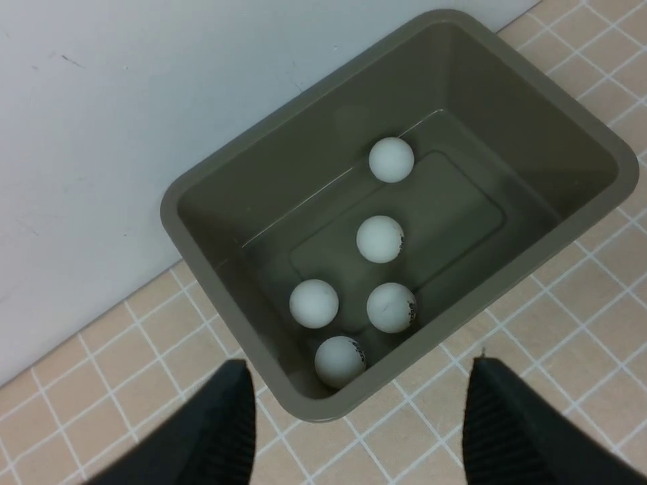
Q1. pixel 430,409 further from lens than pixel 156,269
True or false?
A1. False

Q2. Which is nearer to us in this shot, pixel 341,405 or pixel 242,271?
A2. Pixel 341,405

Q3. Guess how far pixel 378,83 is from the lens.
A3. Approx. 20.5 inches

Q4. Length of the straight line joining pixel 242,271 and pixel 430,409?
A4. Approx. 7.6 inches

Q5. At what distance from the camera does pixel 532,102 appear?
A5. Approx. 18.6 inches

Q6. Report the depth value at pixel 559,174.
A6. Approx. 19.2 inches

